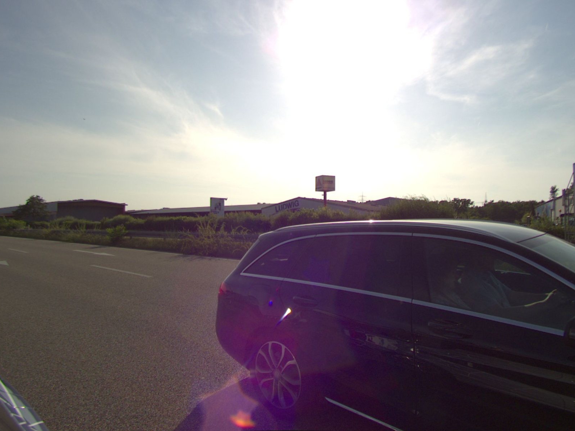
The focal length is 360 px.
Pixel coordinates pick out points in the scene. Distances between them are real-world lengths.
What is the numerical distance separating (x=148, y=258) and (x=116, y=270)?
3.22 m

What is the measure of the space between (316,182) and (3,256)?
38318 millimetres

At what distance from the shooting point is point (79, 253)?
1682cm

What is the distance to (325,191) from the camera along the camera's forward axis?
49.5 metres

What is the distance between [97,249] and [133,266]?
9.20 metres

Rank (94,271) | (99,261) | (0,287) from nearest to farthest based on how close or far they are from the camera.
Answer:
1. (0,287)
2. (94,271)
3. (99,261)

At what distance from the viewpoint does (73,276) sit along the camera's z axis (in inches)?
386

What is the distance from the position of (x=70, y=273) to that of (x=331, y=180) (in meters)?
41.6

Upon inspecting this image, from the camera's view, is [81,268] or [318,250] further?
[81,268]

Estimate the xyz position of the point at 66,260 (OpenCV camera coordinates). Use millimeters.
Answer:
(-8441, 1679, 13805)

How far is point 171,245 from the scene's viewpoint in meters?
17.5

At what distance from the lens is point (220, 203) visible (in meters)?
70.6

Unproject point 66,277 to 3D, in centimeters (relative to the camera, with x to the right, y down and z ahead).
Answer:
(-598, 163, 978)

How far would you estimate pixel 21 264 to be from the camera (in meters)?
12.9

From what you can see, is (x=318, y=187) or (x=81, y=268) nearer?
(x=81, y=268)

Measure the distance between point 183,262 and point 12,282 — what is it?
15.9 ft

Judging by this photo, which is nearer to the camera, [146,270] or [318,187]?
[146,270]

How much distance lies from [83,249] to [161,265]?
10494 millimetres

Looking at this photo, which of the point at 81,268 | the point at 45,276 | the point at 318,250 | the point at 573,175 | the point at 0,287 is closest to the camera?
the point at 318,250

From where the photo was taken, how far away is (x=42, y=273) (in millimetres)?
10557

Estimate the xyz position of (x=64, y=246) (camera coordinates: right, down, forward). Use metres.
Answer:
(-13.79, 1.84, 22.36)

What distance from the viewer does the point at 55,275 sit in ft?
33.0

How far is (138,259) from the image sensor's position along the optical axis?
1378 cm
